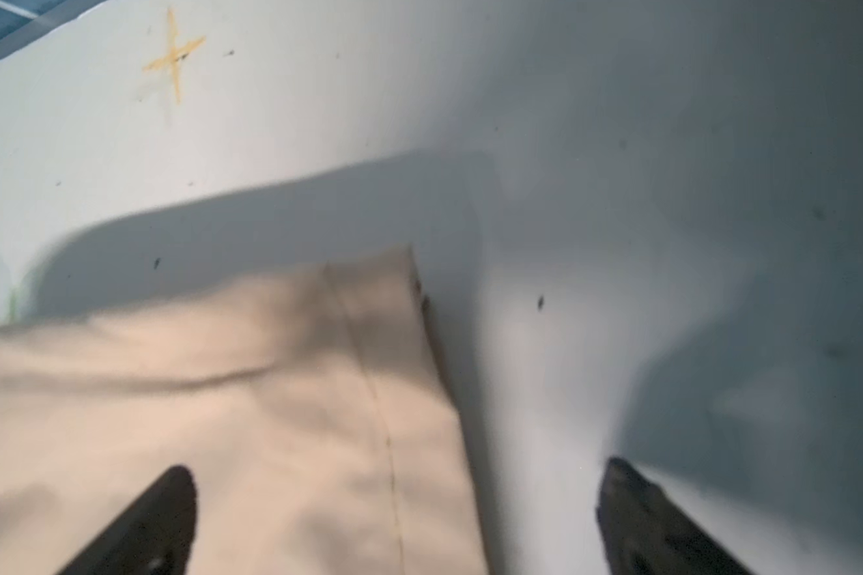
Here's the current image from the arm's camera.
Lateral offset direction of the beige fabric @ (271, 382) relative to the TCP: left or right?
Left.
